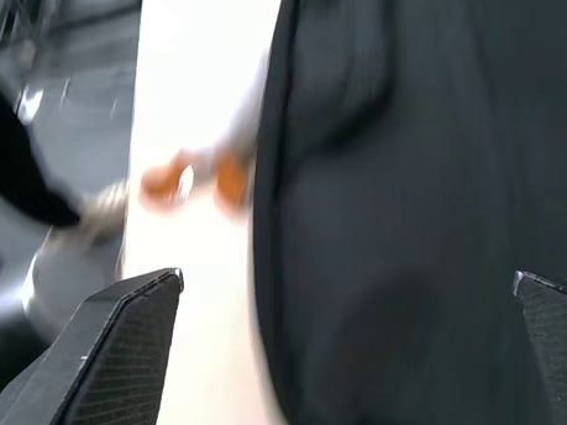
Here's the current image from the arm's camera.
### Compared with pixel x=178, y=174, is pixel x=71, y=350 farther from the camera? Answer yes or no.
No.

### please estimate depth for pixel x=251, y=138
27.4 cm.

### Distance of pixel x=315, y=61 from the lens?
26.7 cm.

